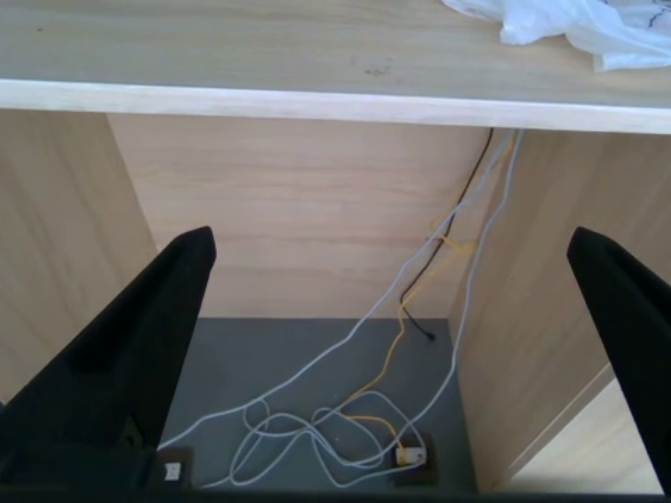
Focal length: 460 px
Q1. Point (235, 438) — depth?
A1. About 1095 mm

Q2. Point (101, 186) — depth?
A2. About 846 mm

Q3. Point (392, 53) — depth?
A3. About 316 mm

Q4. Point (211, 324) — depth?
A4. About 1285 mm

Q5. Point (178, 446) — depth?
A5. About 1085 mm

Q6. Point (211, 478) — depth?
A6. About 1045 mm

